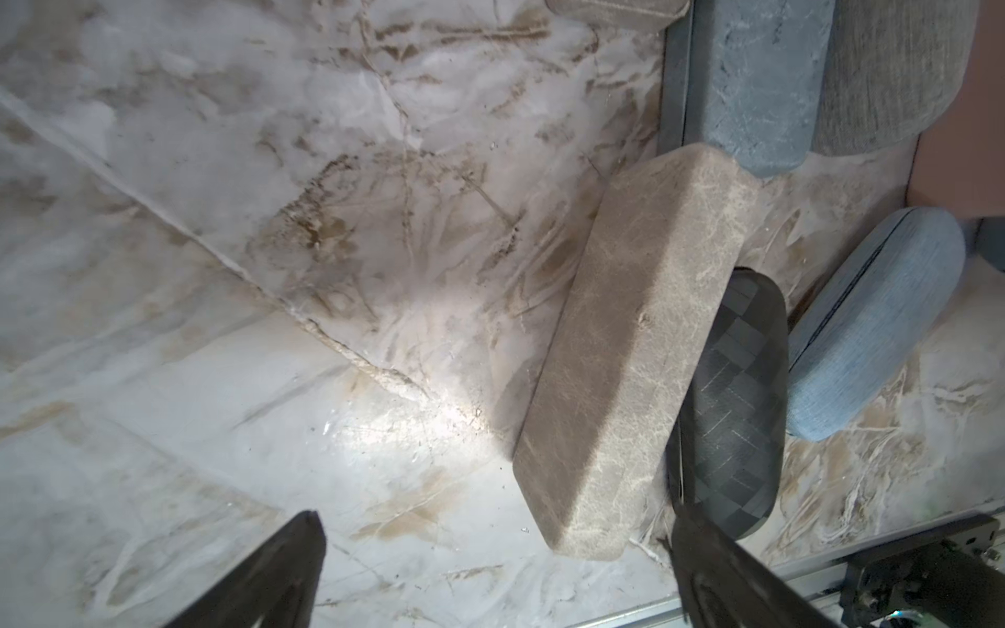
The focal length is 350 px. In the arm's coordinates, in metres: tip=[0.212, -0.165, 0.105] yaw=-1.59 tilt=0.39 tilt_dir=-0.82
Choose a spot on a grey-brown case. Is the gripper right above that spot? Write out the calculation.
Grey-brown case: pixel (624, 347)
Spot straight below the gripper: (445, 393)
Error right in the image ≈ 0.060 m
Error up in the image ≈ 0.034 m
Image right, in the arm's axes = (cos(yaw), sin(yaw)) = (cos(-1.59), sin(-1.59)) = (-0.019, -1.000)
Image up, in the arm's axes = (-sin(yaw), cos(yaw)) = (1.000, -0.019)
Move = error right × image right + error up × image up = 0.060 × (-0.019, -1.000) + 0.034 × (1.000, -0.019) = (0.033, -0.061) m
Goal = tip + move = (0.212, -0.165) + (0.033, -0.061) = (0.245, -0.226) m
Length of the move = √(0.033² + (-0.061)²) = 0.069 m
Lined up (within 0.02 m)? 0.069 ≥ 0.02, so no
